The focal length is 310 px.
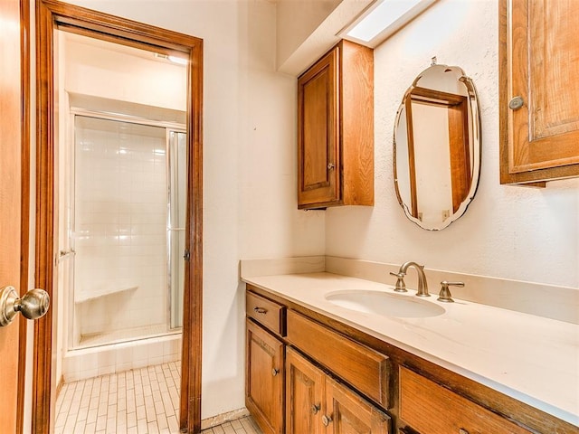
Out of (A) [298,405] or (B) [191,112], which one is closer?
(A) [298,405]

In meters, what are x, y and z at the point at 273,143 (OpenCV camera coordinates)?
(-0.10, -0.47, 1.94)

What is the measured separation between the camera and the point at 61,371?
2.16m

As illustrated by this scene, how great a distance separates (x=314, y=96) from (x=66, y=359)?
2492 millimetres

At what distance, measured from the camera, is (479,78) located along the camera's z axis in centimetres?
119

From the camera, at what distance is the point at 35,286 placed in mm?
1393

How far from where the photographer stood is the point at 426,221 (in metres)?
1.38

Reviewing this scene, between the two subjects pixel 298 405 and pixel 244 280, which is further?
pixel 244 280

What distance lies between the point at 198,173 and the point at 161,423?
1.43 metres

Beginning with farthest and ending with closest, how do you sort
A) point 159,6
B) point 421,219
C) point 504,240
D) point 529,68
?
point 159,6 > point 421,219 > point 504,240 > point 529,68

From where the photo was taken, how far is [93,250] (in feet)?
9.14

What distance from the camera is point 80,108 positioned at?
2.51 meters

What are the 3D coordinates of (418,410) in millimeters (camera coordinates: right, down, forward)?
(309, 465, 734)

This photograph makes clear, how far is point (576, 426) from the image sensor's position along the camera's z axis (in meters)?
0.47

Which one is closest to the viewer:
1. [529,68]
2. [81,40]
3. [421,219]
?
[529,68]

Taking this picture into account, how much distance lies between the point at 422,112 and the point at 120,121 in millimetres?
2533

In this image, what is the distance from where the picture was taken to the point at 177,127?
2.87 meters

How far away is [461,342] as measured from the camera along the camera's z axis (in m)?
0.75

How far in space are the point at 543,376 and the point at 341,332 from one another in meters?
0.53

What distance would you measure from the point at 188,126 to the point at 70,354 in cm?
189

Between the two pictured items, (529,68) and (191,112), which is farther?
(191,112)

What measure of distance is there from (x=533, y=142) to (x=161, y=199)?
294 centimetres

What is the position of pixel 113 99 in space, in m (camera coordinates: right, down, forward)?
(-1.35, -0.90, 2.35)
